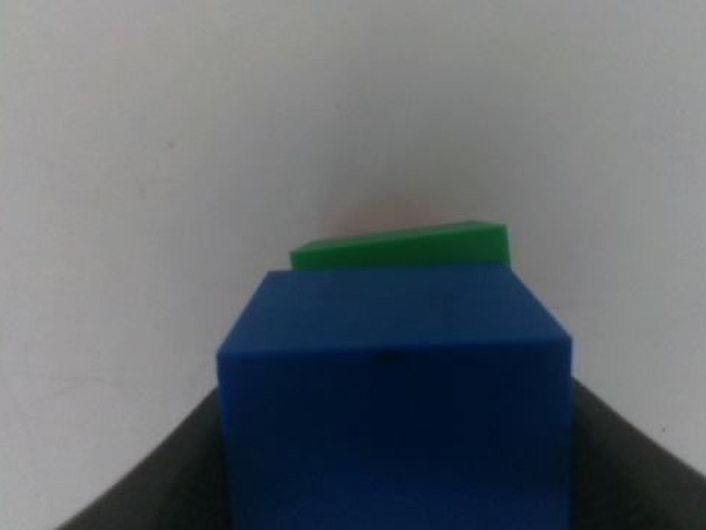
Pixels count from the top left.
The range from the camera to the green cube @ 405,246 is 18.6 cm.
The range from the camera to the blue cube @ 397,390 is 10.7 cm.
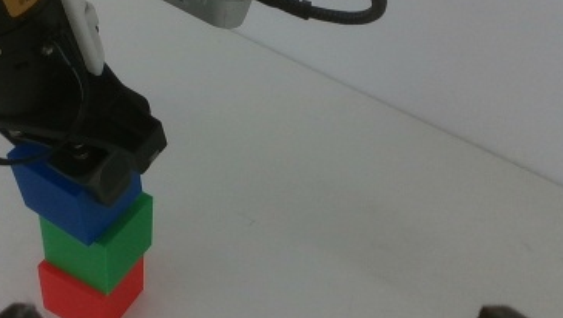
The range from the camera to the red cube @ 90,300 is 45.3 cm.
The range from the camera to point 6,33 is 25.3 cm.
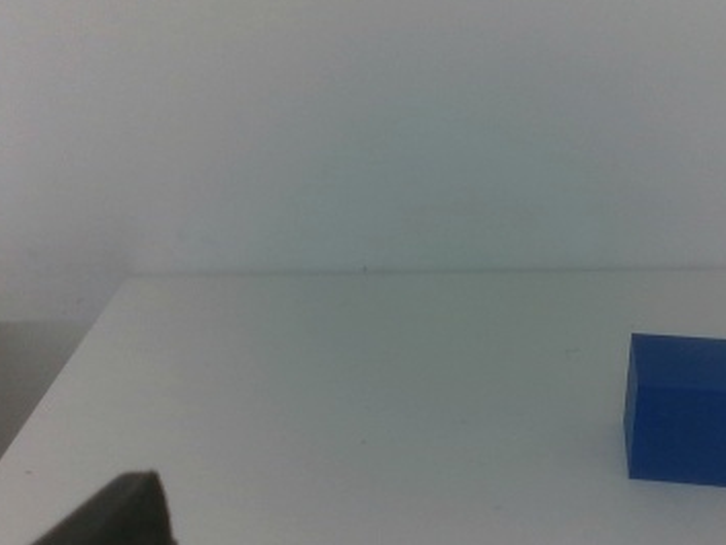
The range from the camera to the blue cube @ 685,408 is 39.9 cm.
The range from the camera to point 626,354 is 53.2 cm.
